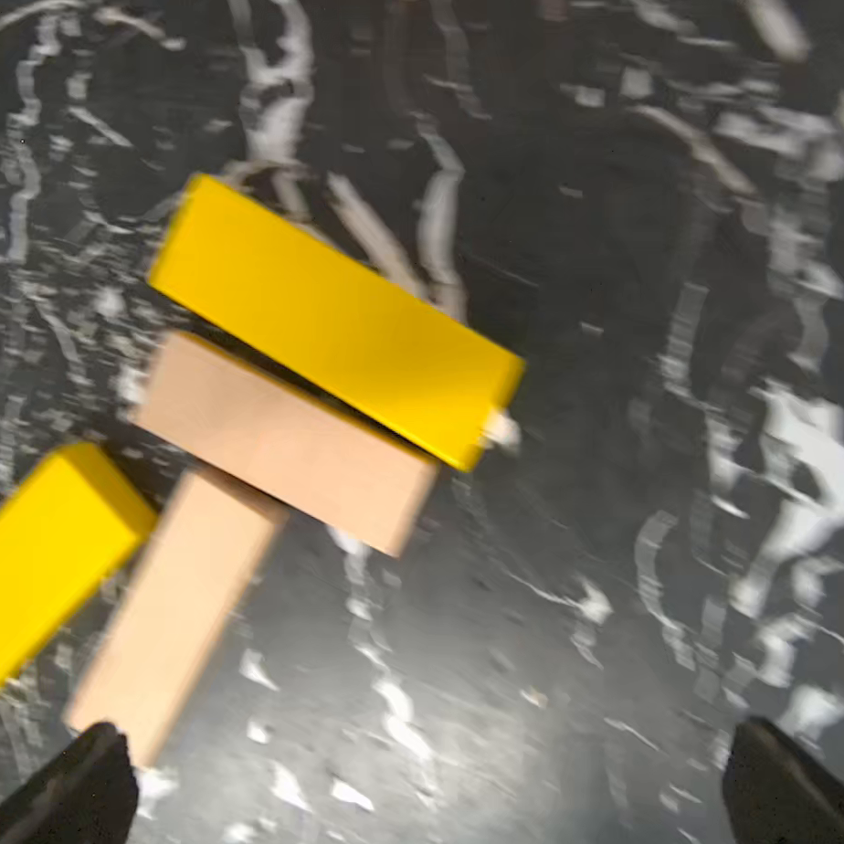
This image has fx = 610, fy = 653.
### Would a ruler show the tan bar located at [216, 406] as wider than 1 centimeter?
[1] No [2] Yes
2

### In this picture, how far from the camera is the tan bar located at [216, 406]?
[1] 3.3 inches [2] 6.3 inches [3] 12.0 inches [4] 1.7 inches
2

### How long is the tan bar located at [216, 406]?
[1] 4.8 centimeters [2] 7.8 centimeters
2

